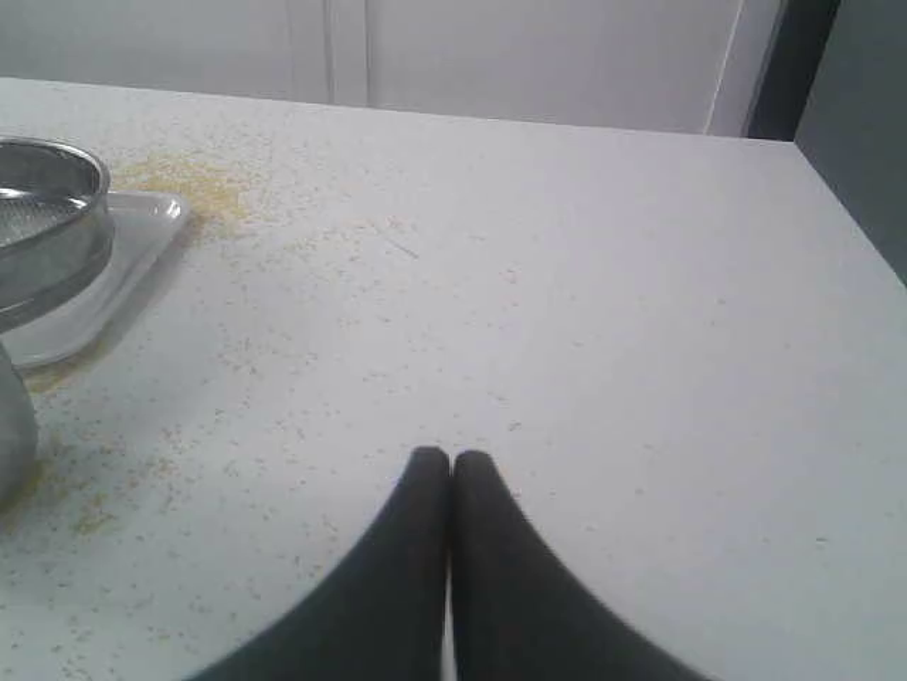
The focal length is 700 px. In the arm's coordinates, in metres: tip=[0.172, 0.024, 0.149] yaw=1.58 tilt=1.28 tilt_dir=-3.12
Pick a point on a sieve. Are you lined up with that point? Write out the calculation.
Sieve: at (50, 229)
Where the gripper would land, going straight down: below the image
Offset right in the image ≈ -0.221 m
Offset up in the image ≈ 0.260 m
Image right, in the arm's axes = (cos(yaw), sin(yaw)) = (cos(1.58), sin(1.58)) = (-0.009, 1.000)
Image up, in the arm's axes = (-sin(yaw), cos(yaw)) = (-1.000, -0.009)
Move = offset right × image right + offset up × image up = -0.221 × (-0.009, 1.000) + 0.260 × (-1.000, -0.009) = (-0.258, -0.223) m
New position = tip + move = (0.172, 0.024) + (-0.258, -0.223) = (-0.086, -0.199) m
Length of the move = √((-0.258)² + (-0.223)²) = 0.341 m
Lined up (within 0.02 m)? 0.341 ≥ 0.02, so no
